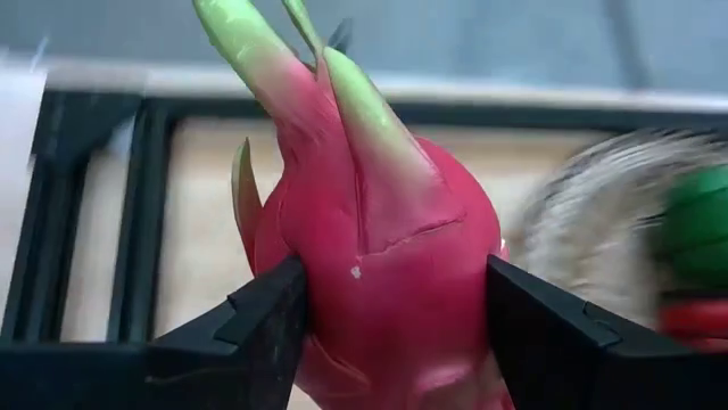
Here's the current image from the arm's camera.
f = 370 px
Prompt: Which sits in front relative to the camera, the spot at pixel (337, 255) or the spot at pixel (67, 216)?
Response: the spot at pixel (337, 255)

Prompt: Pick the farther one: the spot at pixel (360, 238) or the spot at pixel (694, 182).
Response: the spot at pixel (694, 182)

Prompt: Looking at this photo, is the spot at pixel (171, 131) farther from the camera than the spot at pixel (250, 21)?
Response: yes

